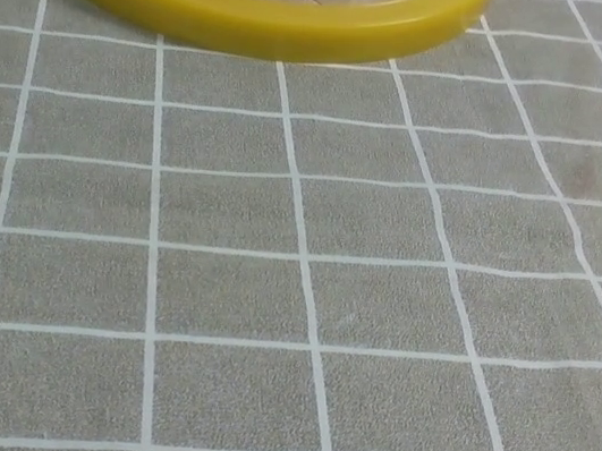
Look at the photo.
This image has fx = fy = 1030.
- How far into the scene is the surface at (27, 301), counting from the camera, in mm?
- That's 289 mm.
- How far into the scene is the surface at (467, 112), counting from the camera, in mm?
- That's 404 mm.
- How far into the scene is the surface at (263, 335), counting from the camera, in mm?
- That's 295 mm.
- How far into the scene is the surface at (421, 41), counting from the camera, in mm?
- That's 428 mm.
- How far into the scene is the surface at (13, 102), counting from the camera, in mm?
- That's 361 mm.
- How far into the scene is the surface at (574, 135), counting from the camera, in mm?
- That's 403 mm.
